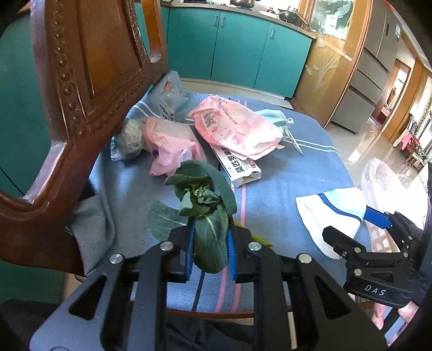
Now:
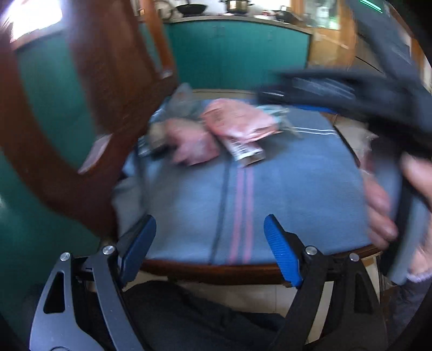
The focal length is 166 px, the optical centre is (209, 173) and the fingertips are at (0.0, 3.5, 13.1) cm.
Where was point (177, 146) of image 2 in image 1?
[157, 153]
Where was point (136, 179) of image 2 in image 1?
[101, 199]
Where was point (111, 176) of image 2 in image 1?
[67, 199]
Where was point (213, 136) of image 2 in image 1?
[202, 145]
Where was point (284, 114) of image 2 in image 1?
[287, 125]
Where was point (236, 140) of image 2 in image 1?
[230, 153]
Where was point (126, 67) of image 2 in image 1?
[101, 45]
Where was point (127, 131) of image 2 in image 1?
[92, 134]
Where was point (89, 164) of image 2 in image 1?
[39, 184]
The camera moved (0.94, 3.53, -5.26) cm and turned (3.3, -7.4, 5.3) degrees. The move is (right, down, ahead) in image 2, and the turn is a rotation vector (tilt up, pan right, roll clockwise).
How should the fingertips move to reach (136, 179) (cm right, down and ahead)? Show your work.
In image 1: (101, 199)
Lens distortion: too large to triangulate
Depth by eye ~ 21.2 cm
Right of the camera ~ -9.9 cm
Down from the camera ~ 0.8 cm
Offset = (right, down, depth) - fingertips = (-9.9, 0.8, 21.2) - (0.0, 3.5, 13.1) = (-9.9, -2.7, 8.1) cm
Between the fingers? no
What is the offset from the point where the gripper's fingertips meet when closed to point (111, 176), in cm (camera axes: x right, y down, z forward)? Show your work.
In image 1: (67, 199)
Lens distortion: too large to triangulate
Depth by eye ~ 16.4 cm
Right of the camera ~ -11.0 cm
Down from the camera ~ 0.3 cm
Offset = (right, down, depth) - fingertips = (-11.0, 0.3, 16.4) - (0.0, 3.5, 13.1) = (-11.0, -3.2, 3.3) cm
Between the fingers? no
